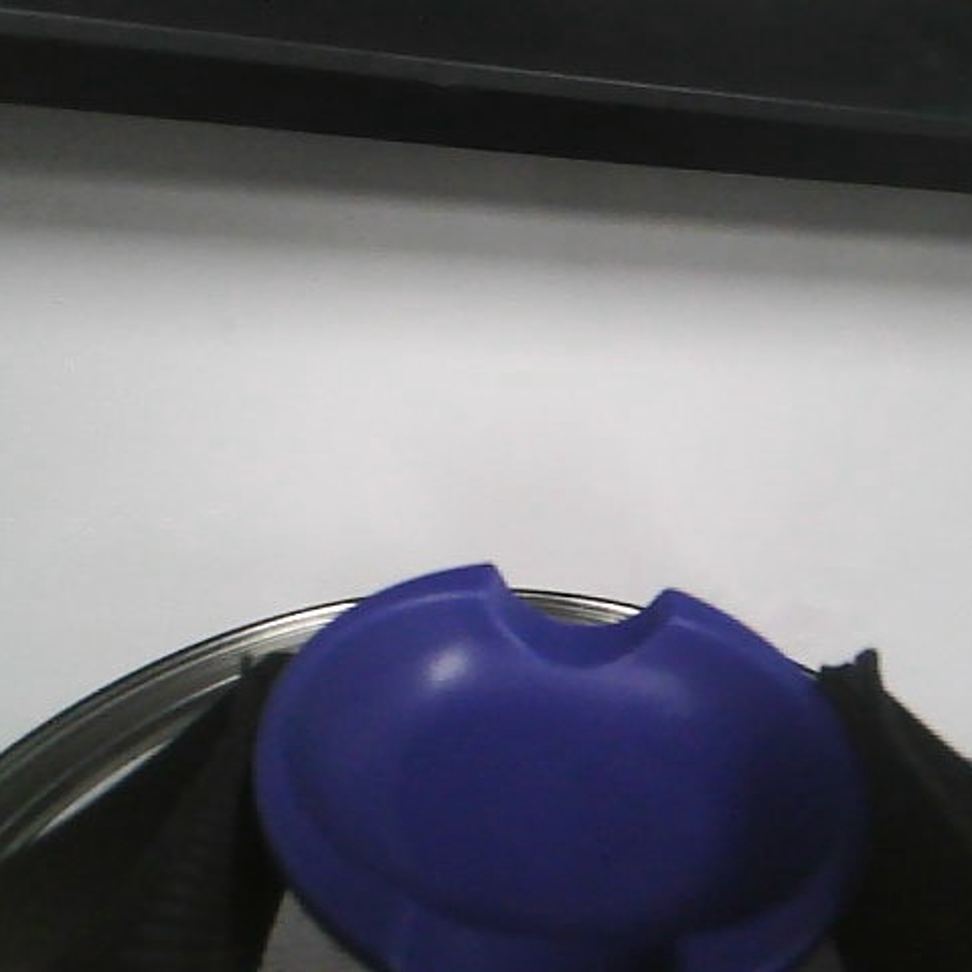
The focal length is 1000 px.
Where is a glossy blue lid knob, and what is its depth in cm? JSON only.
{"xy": [545, 770], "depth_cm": 10.8}
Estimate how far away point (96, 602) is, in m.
0.379
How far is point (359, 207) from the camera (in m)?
0.346
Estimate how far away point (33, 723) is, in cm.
39.3
